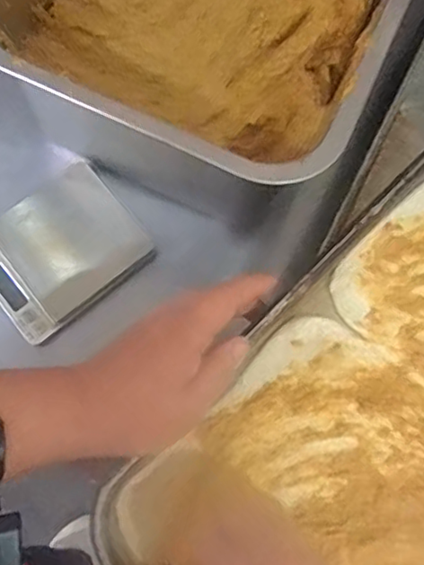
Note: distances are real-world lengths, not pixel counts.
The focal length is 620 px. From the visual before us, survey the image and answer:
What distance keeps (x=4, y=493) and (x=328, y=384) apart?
83.2 centimetres

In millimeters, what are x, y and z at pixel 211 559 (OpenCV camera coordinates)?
(-2, 132, 314)

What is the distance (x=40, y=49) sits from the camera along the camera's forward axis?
1.495 ft

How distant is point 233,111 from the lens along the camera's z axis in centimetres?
47.0

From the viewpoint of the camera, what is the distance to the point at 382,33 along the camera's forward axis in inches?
16.05

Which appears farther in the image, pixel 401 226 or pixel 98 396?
pixel 401 226

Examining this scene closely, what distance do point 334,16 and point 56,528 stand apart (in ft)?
3.265

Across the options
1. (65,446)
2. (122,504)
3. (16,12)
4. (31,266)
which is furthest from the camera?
(31,266)

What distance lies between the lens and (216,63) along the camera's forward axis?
1.563 feet

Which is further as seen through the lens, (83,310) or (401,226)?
(83,310)

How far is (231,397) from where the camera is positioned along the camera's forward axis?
398 mm

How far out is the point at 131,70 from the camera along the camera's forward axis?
0.476m

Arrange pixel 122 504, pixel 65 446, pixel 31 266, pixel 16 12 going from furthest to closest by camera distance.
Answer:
1. pixel 31 266
2. pixel 16 12
3. pixel 122 504
4. pixel 65 446

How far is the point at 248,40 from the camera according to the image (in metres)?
0.472

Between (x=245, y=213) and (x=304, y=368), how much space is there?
16.4cm

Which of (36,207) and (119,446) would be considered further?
(36,207)

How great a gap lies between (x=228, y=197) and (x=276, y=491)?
235 mm

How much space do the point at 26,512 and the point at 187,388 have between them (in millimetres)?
888

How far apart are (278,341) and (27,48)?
0.944ft

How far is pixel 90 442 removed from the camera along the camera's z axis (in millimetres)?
337

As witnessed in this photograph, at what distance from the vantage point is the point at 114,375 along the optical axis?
338 mm

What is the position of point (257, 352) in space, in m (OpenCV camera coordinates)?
(0.028, 0.044, 0.410)

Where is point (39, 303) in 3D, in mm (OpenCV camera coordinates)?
(-135, 16, 471)
